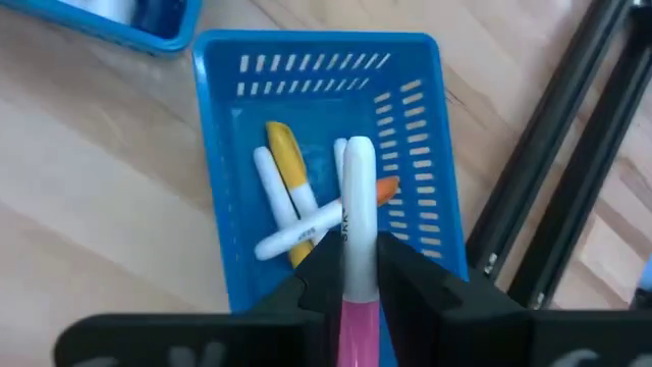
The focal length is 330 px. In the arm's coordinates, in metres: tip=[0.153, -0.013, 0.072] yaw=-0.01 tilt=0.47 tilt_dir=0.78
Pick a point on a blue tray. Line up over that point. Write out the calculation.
Blue tray: pixel (344, 85)
Going straight down, the gripper lands at: (305, 217)
Offset right in the picture ≈ 0.026 m
Offset up in the picture ≈ 0.073 m
Picture right, in the arm's axes = (cos(yaw), sin(yaw)) = (cos(-0.01), sin(-0.01)) = (1.000, -0.010)
Picture up, in the arm's axes = (-sin(yaw), cos(yaw)) = (0.010, 1.000)
Move = offset right × picture right + offset up × picture up = 0.026 × (1.000, -0.010) + 0.073 × (0.010, 1.000) = (0.027, 0.073) m
Target = tip + move = (0.153, -0.013) + (0.027, 0.073) = (0.180, 0.060) m
Distance to move = √(0.027² + 0.073²) = 0.078 m
Lined up before moving (within 0.02 m)? 0.078 ≥ 0.02, so no
